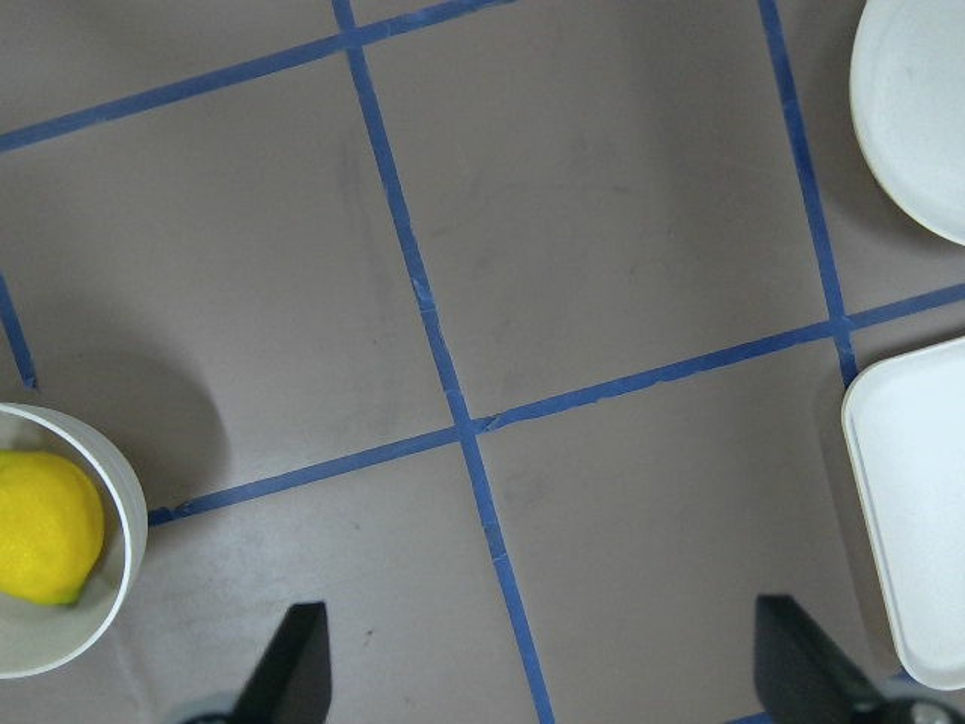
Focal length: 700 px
- How far apart sideways are the gripper tips and the bowl at (x=41, y=637), and in what direction? Answer in a sentence.
- It's 10.5 in left.
- How far must the end effector move forward until its tips are level with the bowl at (x=41, y=637)? Tell me briefly.
- Approx. 8.7 in.
- In the gripper's own coordinates, how far up or down is the bowl at (x=41, y=637) from its approach axis? Answer in a sentence.
- Go 4.8 in down.
